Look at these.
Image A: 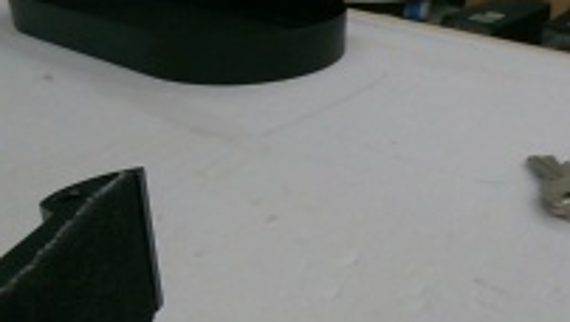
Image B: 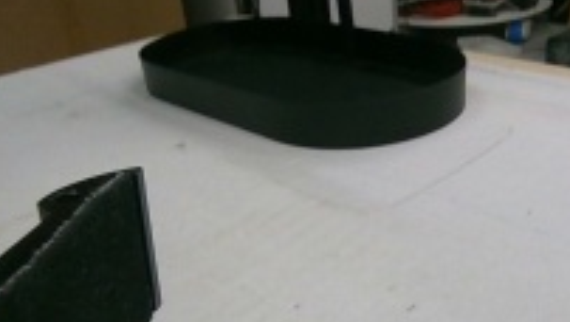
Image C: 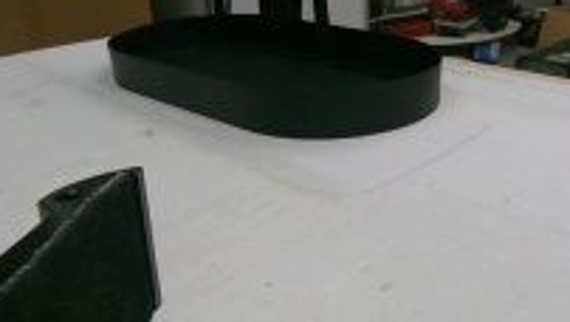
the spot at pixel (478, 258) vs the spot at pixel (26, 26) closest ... spot at pixel (478, 258)
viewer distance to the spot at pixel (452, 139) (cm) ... 35
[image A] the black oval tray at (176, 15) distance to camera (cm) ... 52
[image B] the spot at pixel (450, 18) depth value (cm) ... 273
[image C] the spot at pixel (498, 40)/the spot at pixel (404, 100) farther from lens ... spot at pixel (498, 40)
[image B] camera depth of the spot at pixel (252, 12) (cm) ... 142
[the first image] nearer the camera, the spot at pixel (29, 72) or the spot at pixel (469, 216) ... spot at pixel (469, 216)
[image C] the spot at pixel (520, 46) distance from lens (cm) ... 290
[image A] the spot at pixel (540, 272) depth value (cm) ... 21
